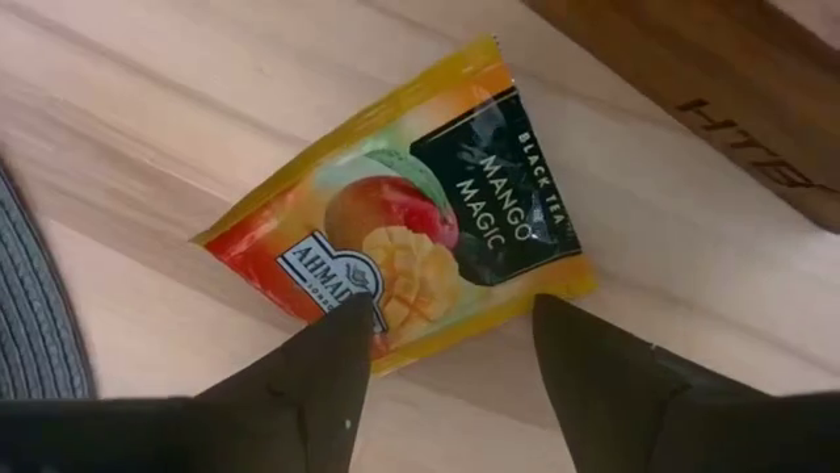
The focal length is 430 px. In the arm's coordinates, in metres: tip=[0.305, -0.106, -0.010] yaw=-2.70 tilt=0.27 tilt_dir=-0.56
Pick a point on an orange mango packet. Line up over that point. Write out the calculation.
Orange mango packet: pixel (410, 214)
Going straight down, the gripper lands at: (456, 311)
Offset right in the picture ≈ -0.010 m
Offset up in the picture ≈ 0.026 m
Picture right, in the arm's axes = (cos(yaw), sin(yaw)) = (cos(-2.70), sin(-2.70)) = (-0.904, -0.427)
Picture up, in the arm's axes = (-sin(yaw), cos(yaw)) = (0.427, -0.904)
Move = offset right × picture right + offset up × picture up = -0.010 × (-0.904, -0.427) + 0.026 × (0.427, -0.904) = (0.020, -0.019) m
Target = tip + move = (0.305, -0.106) + (0.020, -0.019) = (0.325, -0.125) m
Length of the move = √(0.020² + (-0.019)²) = 0.028 m
Lined up already (within 0.02 m)? 0.028 ≥ 0.02, so no
